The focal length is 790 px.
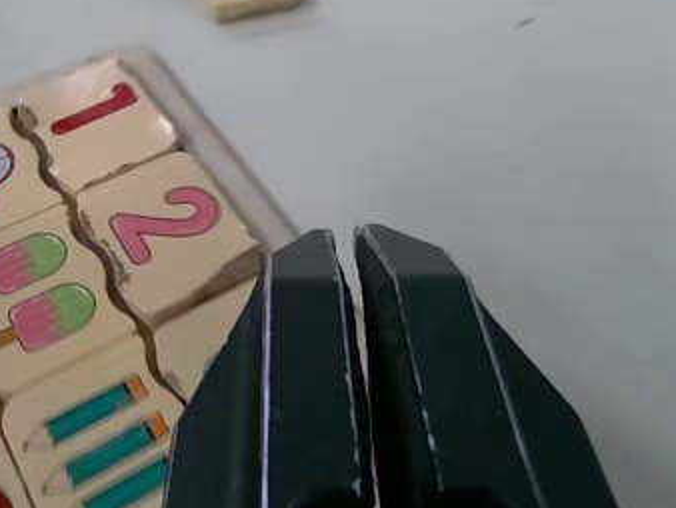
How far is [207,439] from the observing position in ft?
0.215

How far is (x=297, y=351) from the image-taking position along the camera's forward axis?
70 millimetres

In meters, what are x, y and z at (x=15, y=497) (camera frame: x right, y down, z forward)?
(-0.051, 0.038, 0.121)

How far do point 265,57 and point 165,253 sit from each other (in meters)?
0.068

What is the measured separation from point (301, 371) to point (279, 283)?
0.52 inches

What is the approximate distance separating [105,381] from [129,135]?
0.058m

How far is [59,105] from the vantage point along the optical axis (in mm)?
170

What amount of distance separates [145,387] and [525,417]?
3.26 inches

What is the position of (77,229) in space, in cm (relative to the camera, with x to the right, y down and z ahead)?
(-5.3, -0.5, 15.2)

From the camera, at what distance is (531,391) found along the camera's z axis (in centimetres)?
7.0

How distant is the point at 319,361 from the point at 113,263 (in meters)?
0.089

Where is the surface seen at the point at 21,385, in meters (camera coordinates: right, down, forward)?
(-0.055, 0.023, 0.131)

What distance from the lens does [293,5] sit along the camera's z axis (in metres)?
0.204

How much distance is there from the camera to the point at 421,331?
2.89 inches

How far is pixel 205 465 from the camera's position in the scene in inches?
2.50

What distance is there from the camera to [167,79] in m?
0.183

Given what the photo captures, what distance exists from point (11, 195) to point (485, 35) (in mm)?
122

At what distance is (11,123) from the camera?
0.168m
